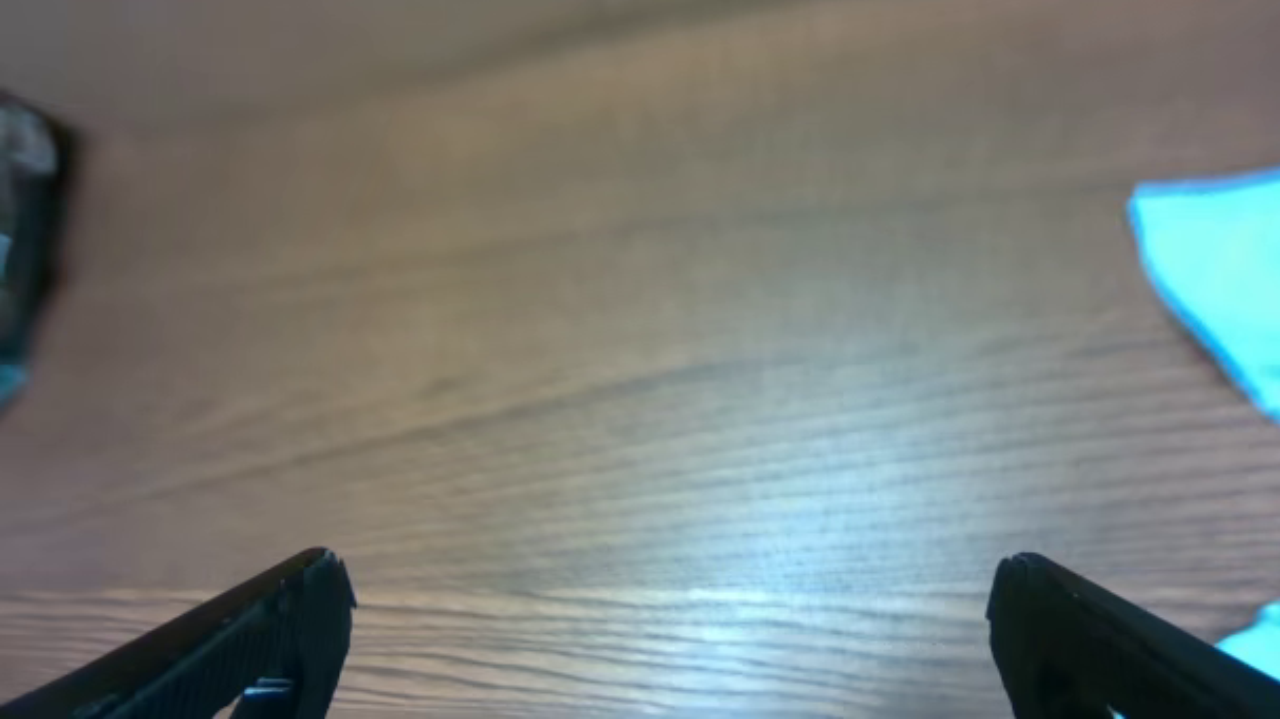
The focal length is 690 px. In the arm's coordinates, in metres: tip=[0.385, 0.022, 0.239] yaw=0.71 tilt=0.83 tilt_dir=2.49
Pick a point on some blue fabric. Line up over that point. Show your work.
Blue fabric: pixel (1245, 235)
Spot straight below the gripper: (790, 602)
Gap right in the picture ≈ 0.227 m
Gap up in the picture ≈ 0.164 m
Picture right, in the arm's axes = (cos(yaw), sin(yaw)) = (cos(0.71), sin(0.71)) = (0.758, 0.652)
Picture up, in the arm's axes = (-sin(yaw), cos(yaw)) = (-0.652, 0.758)
Move = gap right × picture right + gap up × picture up = 0.227 × (0.758, 0.652) + 0.164 × (-0.652, 0.758) = (0.065, 0.272) m
Goal = tip + move = (0.385, 0.022) + (0.065, 0.272) = (0.450, 0.294) m
Distance to move = √(0.065² + 0.272²) = 0.280 m
Already lined up (within 0.02 m)? 0.280 ≥ 0.02, so no
